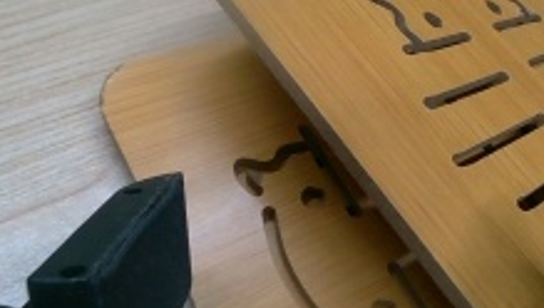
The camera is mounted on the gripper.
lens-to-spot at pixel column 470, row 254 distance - 4 inches
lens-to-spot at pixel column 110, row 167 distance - 5 inches
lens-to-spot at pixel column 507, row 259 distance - 4 inches
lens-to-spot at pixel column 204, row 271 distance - 5 inches
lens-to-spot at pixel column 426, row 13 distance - 6 inches
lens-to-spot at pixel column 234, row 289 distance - 5 inches
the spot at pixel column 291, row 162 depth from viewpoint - 5 inches
